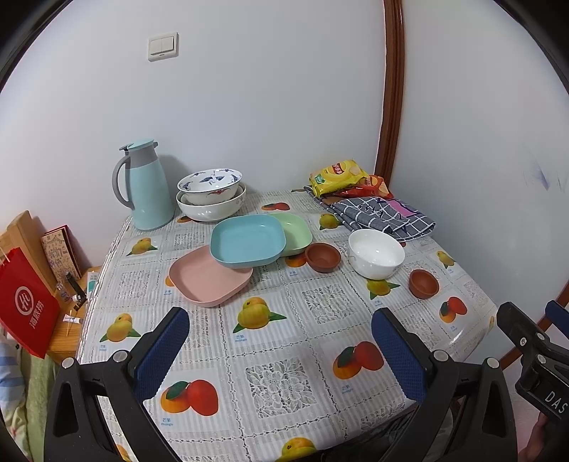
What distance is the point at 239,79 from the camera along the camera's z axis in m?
0.50

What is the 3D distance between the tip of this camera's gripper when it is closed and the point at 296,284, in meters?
0.27

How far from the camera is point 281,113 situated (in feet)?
1.98

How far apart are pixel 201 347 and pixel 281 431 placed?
6.53 inches

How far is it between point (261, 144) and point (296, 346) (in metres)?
0.59

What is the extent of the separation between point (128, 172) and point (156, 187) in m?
0.09

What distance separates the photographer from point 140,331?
0.949ft

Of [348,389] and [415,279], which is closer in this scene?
[348,389]

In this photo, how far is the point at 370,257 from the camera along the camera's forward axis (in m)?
0.45

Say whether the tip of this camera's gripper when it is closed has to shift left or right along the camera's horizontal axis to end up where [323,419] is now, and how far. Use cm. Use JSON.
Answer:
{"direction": "right", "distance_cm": 5.4}

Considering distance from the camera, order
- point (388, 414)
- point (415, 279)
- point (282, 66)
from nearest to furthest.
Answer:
point (388, 414) → point (415, 279) → point (282, 66)

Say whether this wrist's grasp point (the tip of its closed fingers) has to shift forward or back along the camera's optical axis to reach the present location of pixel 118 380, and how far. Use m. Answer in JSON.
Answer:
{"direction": "back", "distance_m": 0.082}

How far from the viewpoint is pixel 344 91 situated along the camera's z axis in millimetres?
603

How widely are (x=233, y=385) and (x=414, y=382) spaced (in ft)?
0.83

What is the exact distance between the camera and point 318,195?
661 mm

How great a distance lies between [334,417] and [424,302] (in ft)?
0.94

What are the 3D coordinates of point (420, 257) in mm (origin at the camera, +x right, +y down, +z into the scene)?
(344, 26, 461)

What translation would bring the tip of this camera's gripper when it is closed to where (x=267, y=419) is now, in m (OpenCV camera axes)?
(-0.016, 0.178, 0.079)

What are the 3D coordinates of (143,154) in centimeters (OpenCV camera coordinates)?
(-34.1, -23.0, 42.9)

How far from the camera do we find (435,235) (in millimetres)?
640

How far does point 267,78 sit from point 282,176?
342 millimetres

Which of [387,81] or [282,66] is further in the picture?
[387,81]

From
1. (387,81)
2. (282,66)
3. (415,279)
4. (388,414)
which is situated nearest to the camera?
(388,414)

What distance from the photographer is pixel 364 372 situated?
261 millimetres

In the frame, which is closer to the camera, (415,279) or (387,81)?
(415,279)

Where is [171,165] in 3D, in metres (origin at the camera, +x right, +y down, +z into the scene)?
(-0.337, -0.254, 0.580)

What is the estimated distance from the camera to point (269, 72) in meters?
0.51
